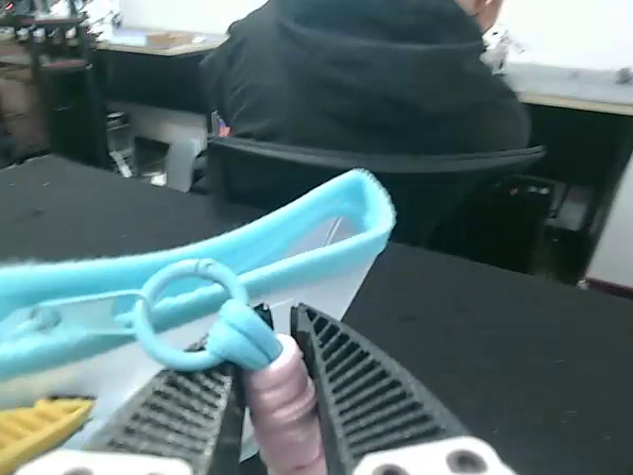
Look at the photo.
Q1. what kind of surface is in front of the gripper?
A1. a black tabletop

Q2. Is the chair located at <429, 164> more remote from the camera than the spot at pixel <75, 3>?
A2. no

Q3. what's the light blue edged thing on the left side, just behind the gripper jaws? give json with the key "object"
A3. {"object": "a clear zippered pouch with light blue trim"}

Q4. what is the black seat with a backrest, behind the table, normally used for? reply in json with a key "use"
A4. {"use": "sitting on"}

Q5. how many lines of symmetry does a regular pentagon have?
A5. a regular pentagon has five lines of symmetry.

